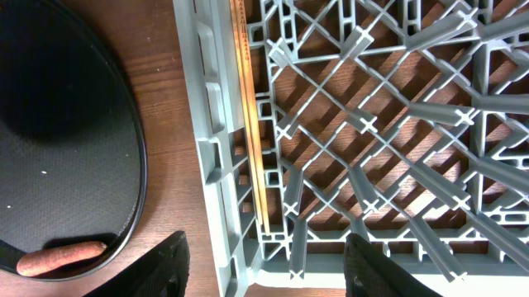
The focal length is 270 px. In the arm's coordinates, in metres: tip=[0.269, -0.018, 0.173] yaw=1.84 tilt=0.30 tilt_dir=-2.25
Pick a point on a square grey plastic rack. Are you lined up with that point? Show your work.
Square grey plastic rack: at (282, 266)
Going straight down, the gripper lands at: (294, 149)
Offset right in the image ≈ -0.008 m
Offset up in the image ≈ -0.123 m
Image right, in the arm's axes = (cos(yaw), sin(yaw)) = (cos(1.84), sin(1.84)) = (-0.266, 0.964)
Image up, in the arm's axes = (-sin(yaw), cos(yaw)) = (-0.964, -0.266)
Move = offset right × image right + offset up × image up = -0.008 × (-0.266, 0.964) + (-0.123) × (-0.964, -0.266) = (0.121, 0.025) m
New position = tip + move = (0.269, -0.018) + (0.121, 0.025) = (0.390, 0.007) m
Distance to move = √(0.121² + 0.025²) = 0.124 m
Lined up (within 0.02 m)? 0.124 ≥ 0.02, so no
